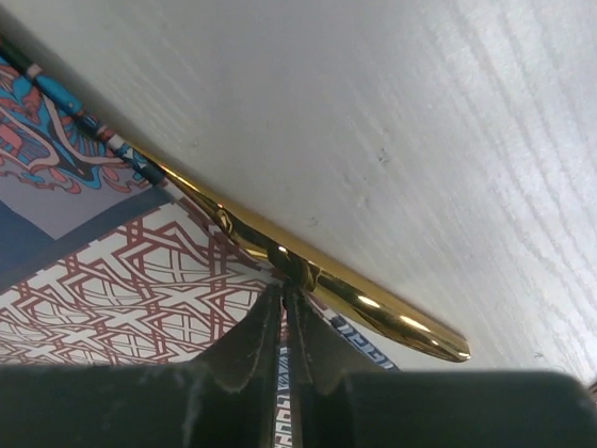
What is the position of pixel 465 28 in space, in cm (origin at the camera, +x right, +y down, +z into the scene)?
(3.1, -3.7, 8.0)

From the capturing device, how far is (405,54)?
0.085m

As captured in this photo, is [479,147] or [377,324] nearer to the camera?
[479,147]

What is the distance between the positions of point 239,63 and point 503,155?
0.064 meters

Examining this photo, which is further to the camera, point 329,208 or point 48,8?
point 329,208

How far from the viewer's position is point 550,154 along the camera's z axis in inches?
3.82

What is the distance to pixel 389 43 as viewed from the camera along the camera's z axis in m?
0.083

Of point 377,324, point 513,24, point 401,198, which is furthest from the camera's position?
point 377,324

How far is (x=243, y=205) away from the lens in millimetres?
119

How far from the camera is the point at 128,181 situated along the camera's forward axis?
114 mm

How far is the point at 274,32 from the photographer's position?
84 millimetres

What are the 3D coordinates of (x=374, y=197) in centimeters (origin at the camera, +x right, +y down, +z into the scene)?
(2.0, -0.7, 11.2)

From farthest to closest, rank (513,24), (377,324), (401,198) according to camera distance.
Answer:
(377,324) → (401,198) → (513,24)

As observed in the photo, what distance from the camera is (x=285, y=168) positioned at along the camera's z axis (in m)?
0.108

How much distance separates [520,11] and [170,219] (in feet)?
0.320

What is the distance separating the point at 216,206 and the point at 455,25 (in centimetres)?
7.3

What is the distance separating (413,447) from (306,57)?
3.00 inches

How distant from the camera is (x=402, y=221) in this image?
0.117m

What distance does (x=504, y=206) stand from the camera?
0.109m

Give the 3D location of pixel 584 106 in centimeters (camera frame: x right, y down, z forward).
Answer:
(5.9, -2.4, 8.8)

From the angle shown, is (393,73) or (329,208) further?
(329,208)

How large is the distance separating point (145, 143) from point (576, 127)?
0.101 meters

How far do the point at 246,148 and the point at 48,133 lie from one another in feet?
0.168
